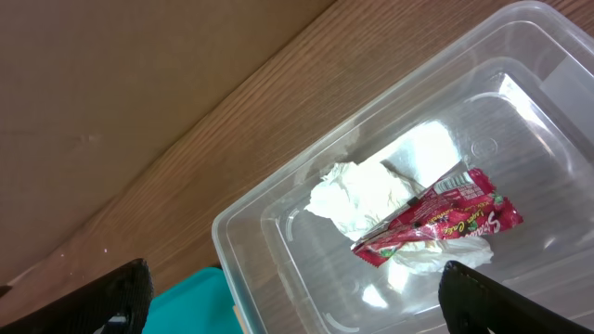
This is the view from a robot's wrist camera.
**From where this photo was taken, how far away is the red wrapper near x=460, y=210?**
about 247mm

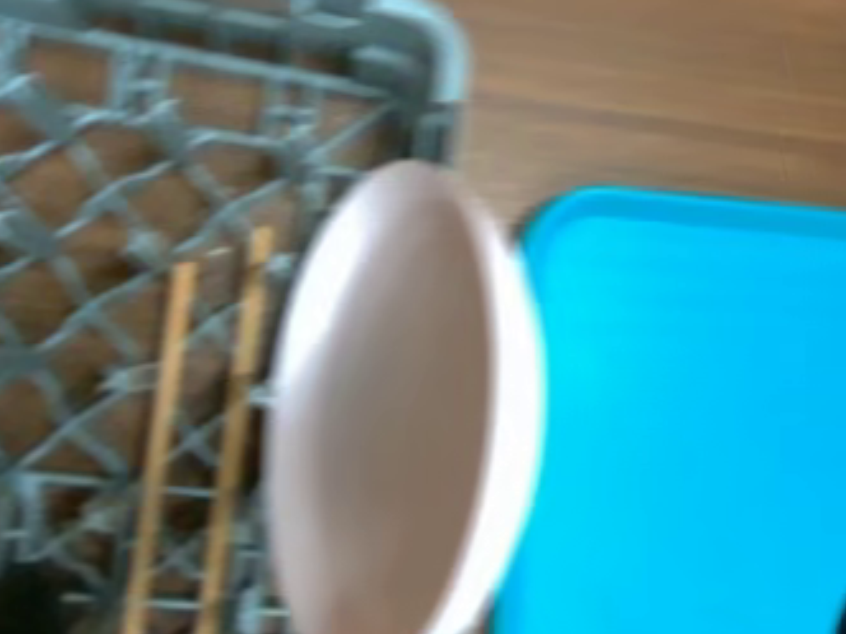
**From where this photo was taken, how far away is the thin wooden chopstick near x=174, y=339?**
about 382mm

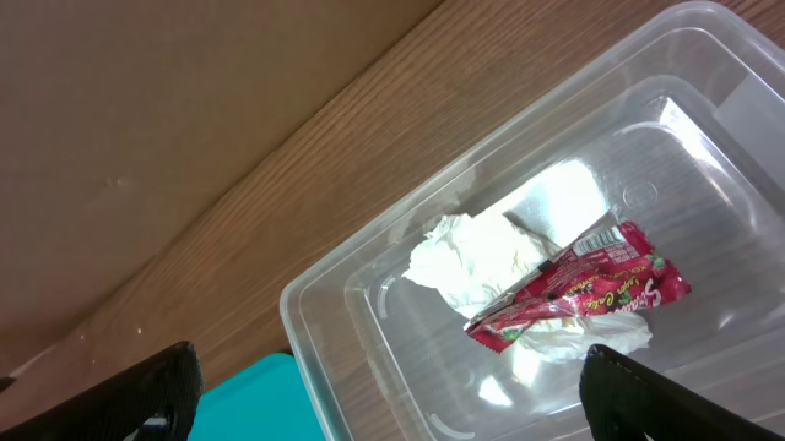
**From where this photo was taken, how far away is the red wrapper near x=608, y=276?**
about 247mm

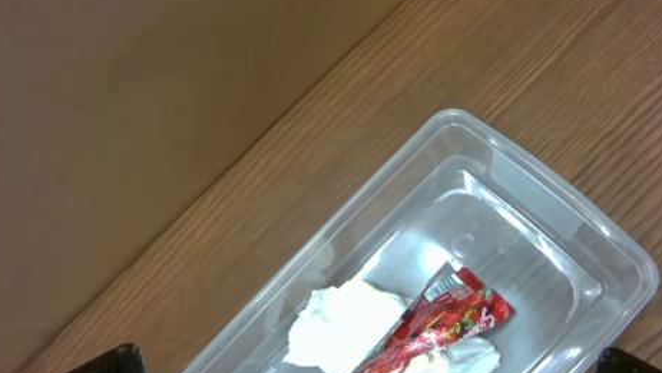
**From where this photo was taken, how far away is the red wrapper near x=459, y=309?**
about 363mm

